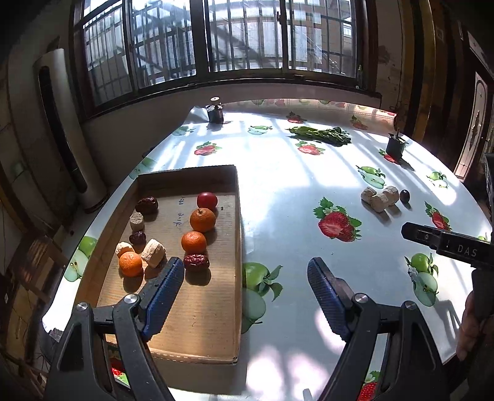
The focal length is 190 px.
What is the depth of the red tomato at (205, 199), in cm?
29.4
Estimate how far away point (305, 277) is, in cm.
20.5
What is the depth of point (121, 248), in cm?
21.0
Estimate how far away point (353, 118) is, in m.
0.612
